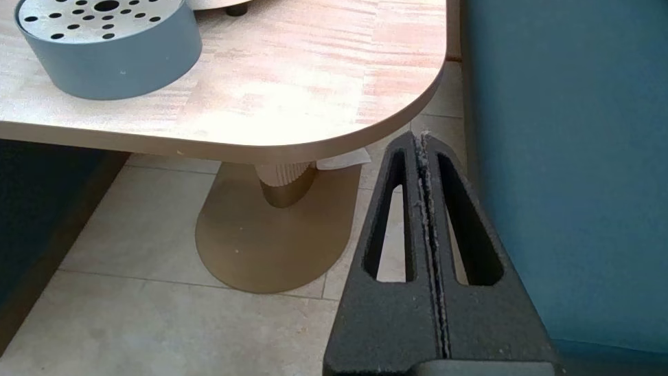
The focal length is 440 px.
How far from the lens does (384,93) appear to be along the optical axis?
34.1 cm

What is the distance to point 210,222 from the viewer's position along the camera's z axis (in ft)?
3.732

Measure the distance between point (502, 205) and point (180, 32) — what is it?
1.582 feet

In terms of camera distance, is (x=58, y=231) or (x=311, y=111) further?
(x=58, y=231)

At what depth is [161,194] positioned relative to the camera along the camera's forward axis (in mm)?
1203

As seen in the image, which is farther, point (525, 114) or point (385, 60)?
point (525, 114)

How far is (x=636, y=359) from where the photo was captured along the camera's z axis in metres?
0.506

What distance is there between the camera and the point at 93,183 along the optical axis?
3.717 ft

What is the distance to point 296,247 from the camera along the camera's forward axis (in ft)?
3.538

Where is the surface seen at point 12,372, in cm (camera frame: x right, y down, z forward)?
(-64.3, 36.9, 95.5)

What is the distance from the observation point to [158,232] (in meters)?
1.135

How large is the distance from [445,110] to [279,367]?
883mm

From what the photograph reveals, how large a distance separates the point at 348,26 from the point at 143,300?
85.6 centimetres

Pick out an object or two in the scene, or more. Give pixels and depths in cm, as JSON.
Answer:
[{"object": "blue bench seat", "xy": [622, 160], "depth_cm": 65.2}]

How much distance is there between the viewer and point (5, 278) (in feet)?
3.039

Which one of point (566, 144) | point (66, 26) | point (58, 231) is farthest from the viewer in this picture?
point (58, 231)

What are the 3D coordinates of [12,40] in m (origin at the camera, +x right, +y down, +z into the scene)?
(-0.268, -0.124, 0.385)

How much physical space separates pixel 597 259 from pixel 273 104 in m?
0.477
